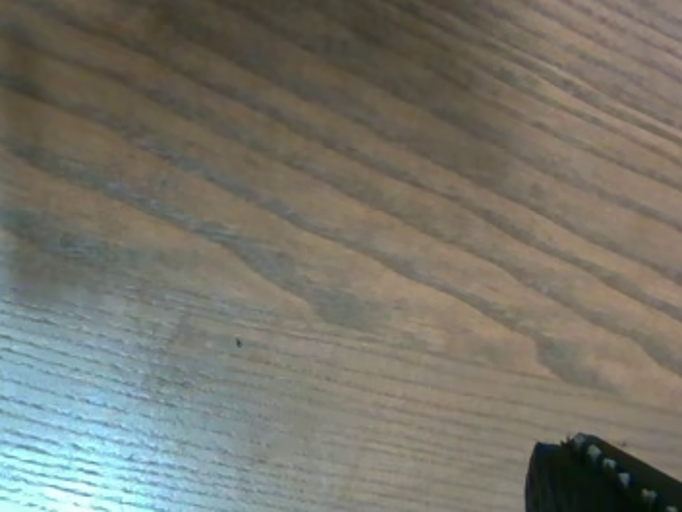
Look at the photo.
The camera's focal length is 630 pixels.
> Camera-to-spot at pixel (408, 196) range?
7.7 inches
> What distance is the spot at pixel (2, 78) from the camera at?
5.9 inches
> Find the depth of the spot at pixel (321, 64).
7.1 inches
